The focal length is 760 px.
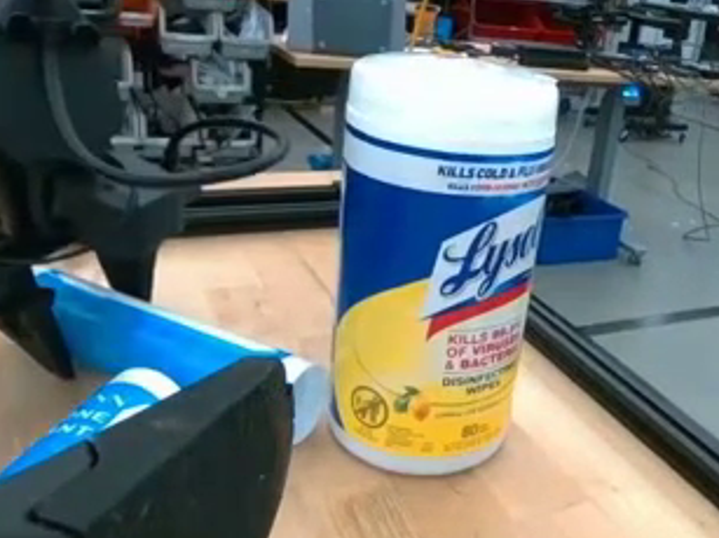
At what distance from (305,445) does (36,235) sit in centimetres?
18.2

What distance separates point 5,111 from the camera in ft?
1.152

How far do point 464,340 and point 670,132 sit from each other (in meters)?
5.131

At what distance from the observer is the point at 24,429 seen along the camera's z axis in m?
0.440

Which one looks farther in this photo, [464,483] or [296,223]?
[296,223]

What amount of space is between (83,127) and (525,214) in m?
0.209

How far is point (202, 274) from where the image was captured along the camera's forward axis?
63.3cm

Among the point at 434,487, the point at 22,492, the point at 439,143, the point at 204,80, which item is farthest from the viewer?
the point at 204,80

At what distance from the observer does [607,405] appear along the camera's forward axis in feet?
1.542

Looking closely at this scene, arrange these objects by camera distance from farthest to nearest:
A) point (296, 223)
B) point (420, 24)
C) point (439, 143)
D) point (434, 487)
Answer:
1. point (420, 24)
2. point (296, 223)
3. point (434, 487)
4. point (439, 143)

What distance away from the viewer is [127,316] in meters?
0.470

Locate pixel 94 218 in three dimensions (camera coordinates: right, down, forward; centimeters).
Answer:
(-13.3, -2.6, 41.4)

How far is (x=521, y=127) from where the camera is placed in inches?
13.29

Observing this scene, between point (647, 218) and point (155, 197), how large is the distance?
3.311 meters

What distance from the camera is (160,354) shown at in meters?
0.454

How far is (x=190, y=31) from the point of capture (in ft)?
7.023

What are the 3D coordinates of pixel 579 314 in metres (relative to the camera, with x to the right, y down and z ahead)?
(0.735, 0.153, 2.431)

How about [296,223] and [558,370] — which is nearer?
[558,370]

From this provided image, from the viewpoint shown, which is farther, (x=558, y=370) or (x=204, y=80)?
(x=204, y=80)

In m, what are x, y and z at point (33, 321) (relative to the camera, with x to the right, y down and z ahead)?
(-0.177, 0.029, 0.451)

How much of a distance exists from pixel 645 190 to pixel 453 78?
3.750m

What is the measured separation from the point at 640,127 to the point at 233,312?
4764mm

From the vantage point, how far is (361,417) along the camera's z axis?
407 mm
